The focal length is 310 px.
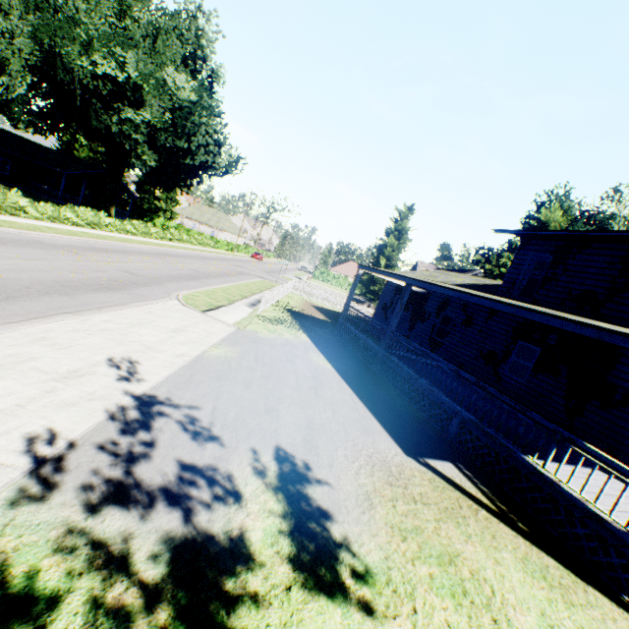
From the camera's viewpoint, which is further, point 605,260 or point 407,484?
point 605,260

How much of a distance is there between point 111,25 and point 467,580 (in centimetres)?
4142

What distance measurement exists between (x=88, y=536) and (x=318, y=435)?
4493 mm

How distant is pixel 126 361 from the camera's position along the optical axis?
719 cm

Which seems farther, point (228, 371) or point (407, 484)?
point (228, 371)

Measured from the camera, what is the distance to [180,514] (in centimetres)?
404

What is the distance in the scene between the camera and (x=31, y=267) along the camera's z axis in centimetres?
1117

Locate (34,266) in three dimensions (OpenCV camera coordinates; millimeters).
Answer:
(-10127, -1726, 11391)

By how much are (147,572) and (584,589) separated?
6.94 m

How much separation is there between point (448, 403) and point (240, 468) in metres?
7.03

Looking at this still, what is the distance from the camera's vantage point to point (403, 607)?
153 inches

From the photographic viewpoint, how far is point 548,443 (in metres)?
9.48

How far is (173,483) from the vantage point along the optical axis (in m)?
4.48

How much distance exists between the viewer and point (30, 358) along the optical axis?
598 centimetres

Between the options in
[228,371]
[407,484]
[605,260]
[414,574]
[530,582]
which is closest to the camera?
[414,574]

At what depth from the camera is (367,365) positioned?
1470 cm

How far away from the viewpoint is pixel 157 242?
32.3 meters

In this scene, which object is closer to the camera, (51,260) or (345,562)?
(345,562)

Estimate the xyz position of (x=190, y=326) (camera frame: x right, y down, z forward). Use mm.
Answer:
(-4327, 428, 10945)

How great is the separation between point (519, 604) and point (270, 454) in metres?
4.31

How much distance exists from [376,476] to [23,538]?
17.7ft

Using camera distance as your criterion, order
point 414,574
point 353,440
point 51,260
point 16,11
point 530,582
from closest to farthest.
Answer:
1. point 414,574
2. point 530,582
3. point 353,440
4. point 51,260
5. point 16,11

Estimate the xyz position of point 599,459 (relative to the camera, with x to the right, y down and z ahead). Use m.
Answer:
(8.82, 4.49, 9.75)
